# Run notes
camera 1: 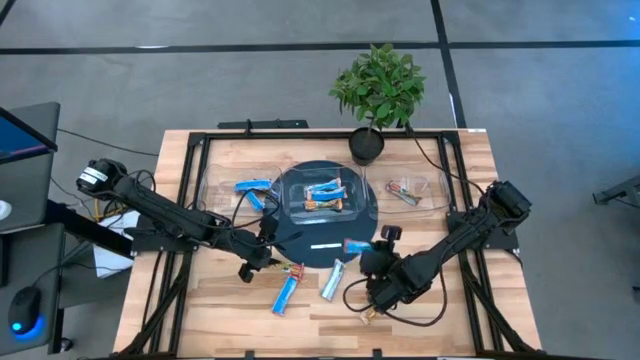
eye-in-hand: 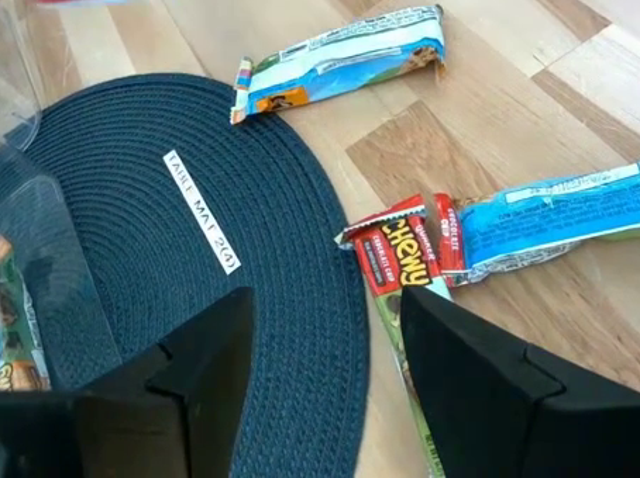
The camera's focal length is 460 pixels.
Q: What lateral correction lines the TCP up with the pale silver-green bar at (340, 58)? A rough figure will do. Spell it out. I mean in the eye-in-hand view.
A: Seventeen millimetres to the right
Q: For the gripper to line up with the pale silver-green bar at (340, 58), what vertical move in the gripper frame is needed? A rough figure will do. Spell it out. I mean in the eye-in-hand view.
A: Fifty-eight millimetres up
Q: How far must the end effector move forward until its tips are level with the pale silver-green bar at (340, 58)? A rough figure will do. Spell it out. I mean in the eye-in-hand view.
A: One hundred sixty-two millimetres
